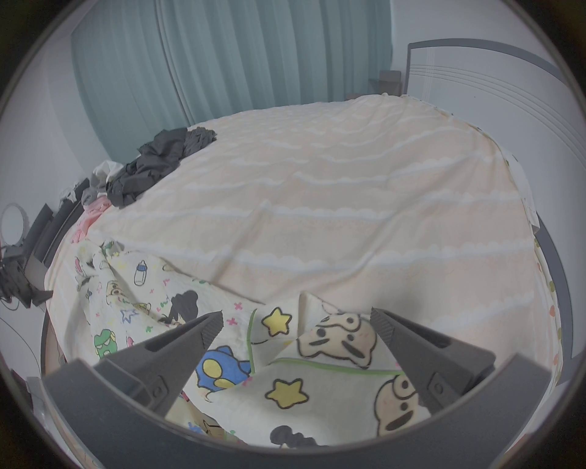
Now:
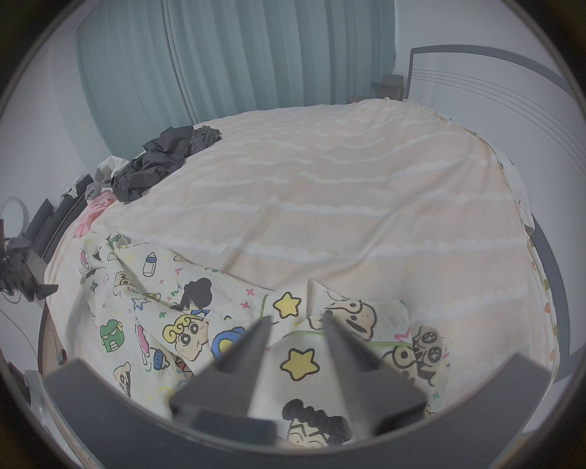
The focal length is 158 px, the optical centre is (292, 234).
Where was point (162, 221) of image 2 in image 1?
[154, 227]
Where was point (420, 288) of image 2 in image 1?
[423, 298]
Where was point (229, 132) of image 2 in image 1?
[225, 132]
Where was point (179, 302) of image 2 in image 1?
[167, 314]
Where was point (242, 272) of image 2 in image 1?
[231, 282]
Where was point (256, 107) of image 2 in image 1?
[252, 107]
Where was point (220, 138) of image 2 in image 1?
[214, 139]
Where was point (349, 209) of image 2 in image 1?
[346, 211]
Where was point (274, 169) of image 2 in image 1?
[267, 170]
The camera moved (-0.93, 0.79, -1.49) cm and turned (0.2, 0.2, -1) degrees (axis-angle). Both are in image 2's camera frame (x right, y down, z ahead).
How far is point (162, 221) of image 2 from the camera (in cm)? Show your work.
Match in image 1: (154, 227)
Lens distortion: too large to triangulate
Depth by eye ~ 25.5 cm
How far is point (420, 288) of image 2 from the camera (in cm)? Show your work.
Match in image 1: (423, 298)
Lens distortion: too large to triangulate
Depth by eye ~ 13.4 cm
